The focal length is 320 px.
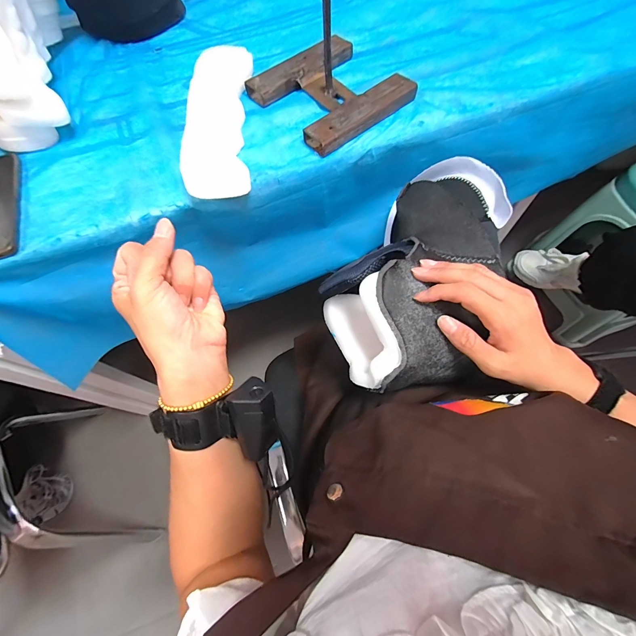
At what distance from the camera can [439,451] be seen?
0.736ft

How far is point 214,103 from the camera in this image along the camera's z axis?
1.402 feet

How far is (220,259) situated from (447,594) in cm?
42.6

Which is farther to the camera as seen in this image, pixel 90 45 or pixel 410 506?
pixel 90 45

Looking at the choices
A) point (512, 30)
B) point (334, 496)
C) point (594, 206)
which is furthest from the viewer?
point (594, 206)

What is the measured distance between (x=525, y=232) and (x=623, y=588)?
108.0 centimetres

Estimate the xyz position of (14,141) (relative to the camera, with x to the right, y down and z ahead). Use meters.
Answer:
(-0.379, -0.221, 0.400)

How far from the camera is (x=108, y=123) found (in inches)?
17.34

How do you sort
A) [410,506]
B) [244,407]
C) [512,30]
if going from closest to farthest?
[410,506], [244,407], [512,30]

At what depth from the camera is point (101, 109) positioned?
45.3 centimetres

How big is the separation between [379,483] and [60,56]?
2.452ft

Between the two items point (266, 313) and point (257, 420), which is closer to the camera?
point (257, 420)

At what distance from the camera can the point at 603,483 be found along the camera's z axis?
19.4cm

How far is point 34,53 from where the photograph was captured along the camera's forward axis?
1.339ft

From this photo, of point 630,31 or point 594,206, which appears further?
point 594,206

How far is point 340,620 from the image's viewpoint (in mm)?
159

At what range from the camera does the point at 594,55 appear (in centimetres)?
43.8

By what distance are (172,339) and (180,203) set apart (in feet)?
0.65

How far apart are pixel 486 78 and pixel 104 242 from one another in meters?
0.54

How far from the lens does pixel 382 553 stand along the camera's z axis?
0.19 meters

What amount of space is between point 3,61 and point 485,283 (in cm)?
56.0

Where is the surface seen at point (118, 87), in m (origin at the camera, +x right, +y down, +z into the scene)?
(-0.292, -0.338, 0.469)

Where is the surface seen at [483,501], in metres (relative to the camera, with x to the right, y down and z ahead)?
(0.100, 0.111, 0.193)
